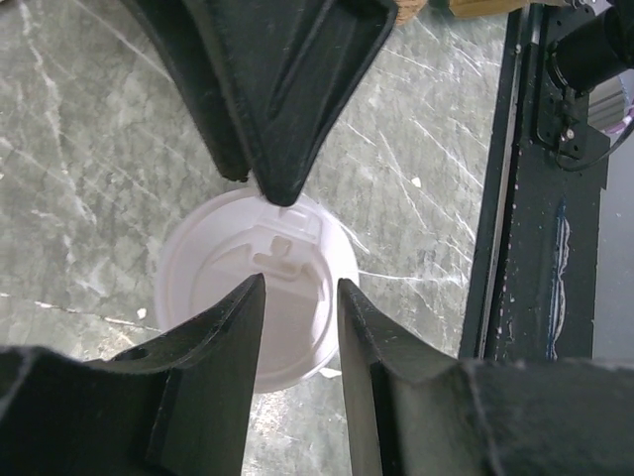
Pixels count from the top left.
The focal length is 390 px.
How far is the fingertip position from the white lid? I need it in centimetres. 4.2
